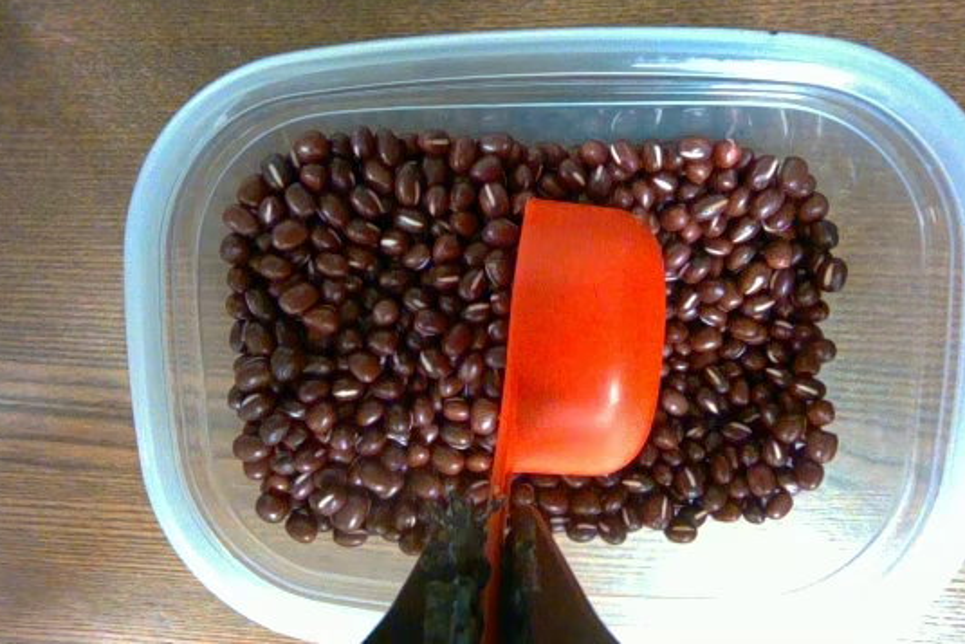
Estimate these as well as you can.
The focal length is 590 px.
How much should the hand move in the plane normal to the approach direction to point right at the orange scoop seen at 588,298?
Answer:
Move 1.6 cm to the right and 3.0 cm up.
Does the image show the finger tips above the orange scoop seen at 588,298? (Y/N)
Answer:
N.
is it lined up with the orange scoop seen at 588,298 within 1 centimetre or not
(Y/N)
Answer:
N
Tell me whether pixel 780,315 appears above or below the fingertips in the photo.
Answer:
Pixel 780,315 appears above the fingertips in the photo.
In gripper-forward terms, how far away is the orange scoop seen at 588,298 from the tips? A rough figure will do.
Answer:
Around 1 inch to go.
